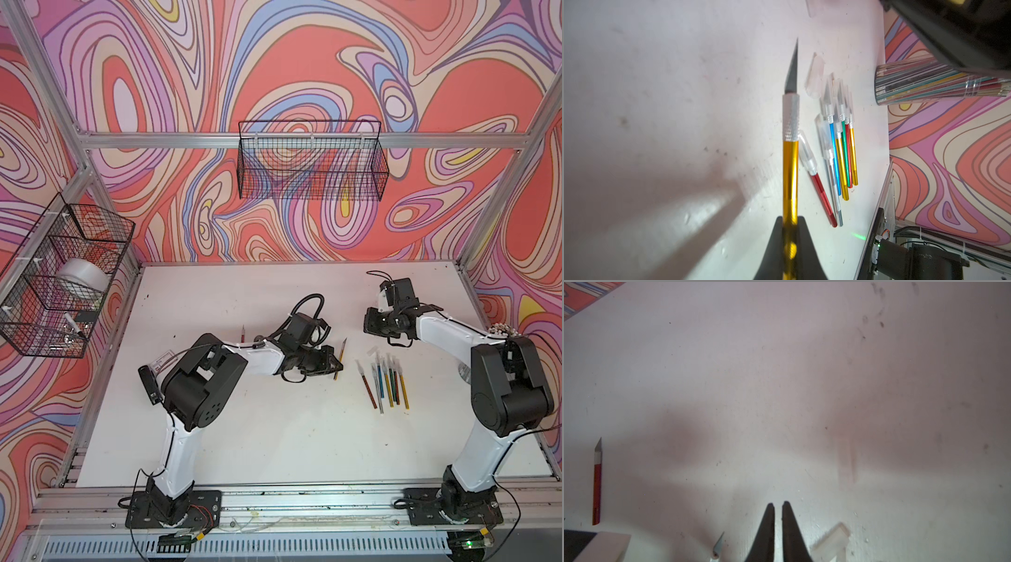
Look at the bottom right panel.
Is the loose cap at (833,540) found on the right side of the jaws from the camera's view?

Yes.

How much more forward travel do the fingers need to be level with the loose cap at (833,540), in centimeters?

2.0

